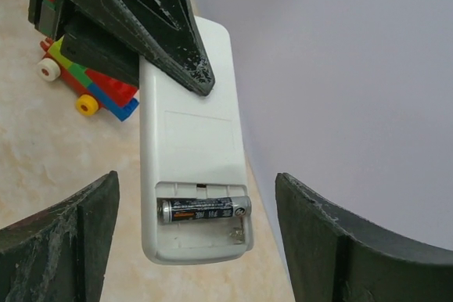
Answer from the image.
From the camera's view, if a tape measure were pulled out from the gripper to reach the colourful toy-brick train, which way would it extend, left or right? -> Left.
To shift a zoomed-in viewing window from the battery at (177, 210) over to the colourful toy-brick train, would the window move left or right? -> Left.
